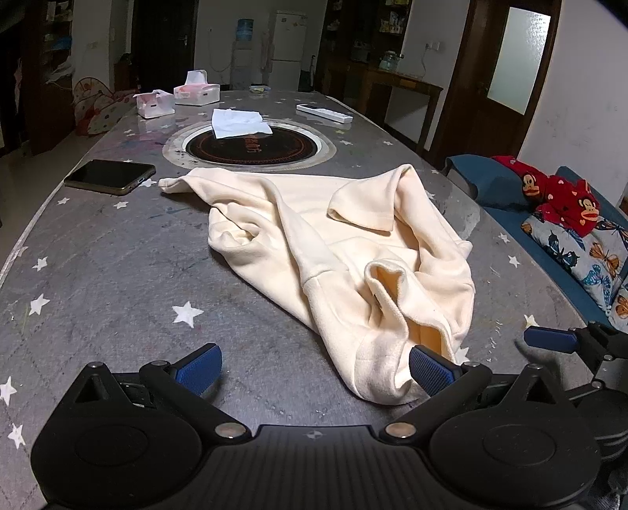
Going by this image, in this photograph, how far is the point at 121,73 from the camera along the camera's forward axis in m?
2.56

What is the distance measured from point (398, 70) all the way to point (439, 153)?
93.5cm

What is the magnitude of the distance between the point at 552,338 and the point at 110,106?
12.002ft

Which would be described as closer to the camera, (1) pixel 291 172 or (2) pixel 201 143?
(1) pixel 291 172

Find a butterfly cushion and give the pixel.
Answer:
(589, 255)

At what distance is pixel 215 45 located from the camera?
126.36 inches

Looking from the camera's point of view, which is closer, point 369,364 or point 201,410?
point 201,410

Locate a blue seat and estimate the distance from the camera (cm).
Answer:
(506, 188), 110.2 cm

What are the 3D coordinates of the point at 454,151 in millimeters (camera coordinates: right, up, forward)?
(1248, 1122, 2245)

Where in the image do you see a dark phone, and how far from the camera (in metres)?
(110,177), 0.321 metres

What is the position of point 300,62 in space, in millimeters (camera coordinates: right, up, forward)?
(-235, 3247, 3566)

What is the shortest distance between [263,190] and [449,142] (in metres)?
2.50

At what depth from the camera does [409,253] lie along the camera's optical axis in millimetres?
274

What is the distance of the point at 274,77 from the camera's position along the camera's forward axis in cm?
359.8

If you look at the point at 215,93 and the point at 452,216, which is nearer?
the point at 452,216

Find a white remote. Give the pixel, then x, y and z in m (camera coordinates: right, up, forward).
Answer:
[324, 113], at (0.021, 0.410, 0.653)

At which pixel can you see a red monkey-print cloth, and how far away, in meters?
(557, 192), 1.036 meters

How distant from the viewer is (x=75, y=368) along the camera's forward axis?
0.487 feet

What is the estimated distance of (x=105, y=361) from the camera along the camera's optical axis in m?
0.16

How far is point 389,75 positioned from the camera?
70.42 inches

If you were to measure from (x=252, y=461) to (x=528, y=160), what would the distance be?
2.15m

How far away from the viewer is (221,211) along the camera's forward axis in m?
0.28

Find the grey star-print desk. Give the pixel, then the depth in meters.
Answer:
[118, 275], 0.217 meters
